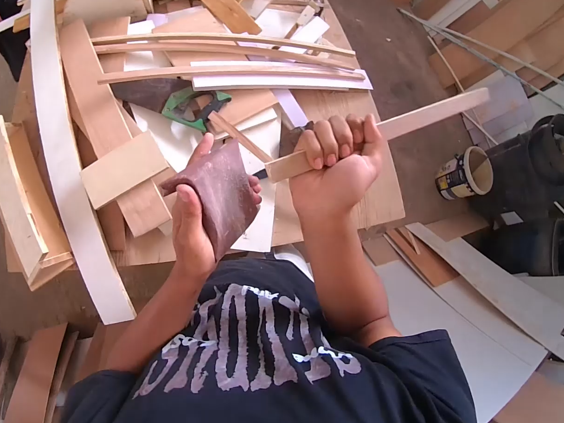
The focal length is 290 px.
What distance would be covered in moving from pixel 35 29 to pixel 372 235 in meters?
1.899

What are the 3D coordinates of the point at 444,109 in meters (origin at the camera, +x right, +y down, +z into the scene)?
(0.240, -0.135, 0.341)

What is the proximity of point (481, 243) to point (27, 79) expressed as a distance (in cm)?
248.2

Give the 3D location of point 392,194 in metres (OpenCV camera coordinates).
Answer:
(0.350, -0.047, 0.849)

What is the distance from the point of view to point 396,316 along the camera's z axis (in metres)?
1.003

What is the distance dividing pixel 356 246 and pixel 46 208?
755 millimetres

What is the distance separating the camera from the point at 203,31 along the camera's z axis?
25.75 inches

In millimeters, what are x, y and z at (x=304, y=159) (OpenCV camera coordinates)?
(24, -55, 302)

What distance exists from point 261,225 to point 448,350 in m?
0.512

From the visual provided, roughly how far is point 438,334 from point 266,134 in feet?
2.045

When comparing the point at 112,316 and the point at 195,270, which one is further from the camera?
the point at 112,316

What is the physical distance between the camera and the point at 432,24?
1.896m

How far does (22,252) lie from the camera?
49.2 cm

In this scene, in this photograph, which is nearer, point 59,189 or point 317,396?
point 317,396

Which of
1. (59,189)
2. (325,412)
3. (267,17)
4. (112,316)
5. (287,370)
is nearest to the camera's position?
(325,412)

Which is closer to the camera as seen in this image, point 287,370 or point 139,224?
point 287,370

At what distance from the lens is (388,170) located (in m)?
0.861

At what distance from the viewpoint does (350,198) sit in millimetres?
288

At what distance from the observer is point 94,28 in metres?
0.583

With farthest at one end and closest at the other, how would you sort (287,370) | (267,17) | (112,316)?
(267,17), (112,316), (287,370)

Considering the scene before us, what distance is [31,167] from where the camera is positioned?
22.44 inches

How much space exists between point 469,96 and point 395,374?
400mm

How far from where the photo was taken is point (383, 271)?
135.6 cm
